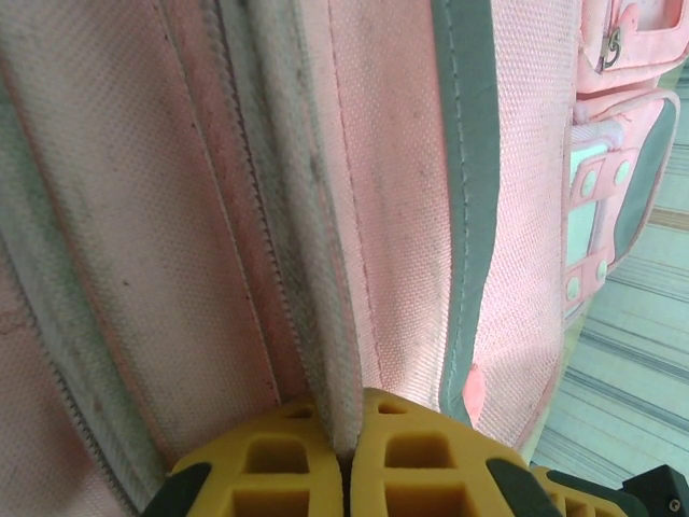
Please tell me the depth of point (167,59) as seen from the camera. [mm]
64 millimeters

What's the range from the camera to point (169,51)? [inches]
2.5 inches

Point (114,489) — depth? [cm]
7.7 centimeters

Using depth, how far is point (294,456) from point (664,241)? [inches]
31.5 inches

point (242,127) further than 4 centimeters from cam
yes

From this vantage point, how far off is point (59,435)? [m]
0.071 meters

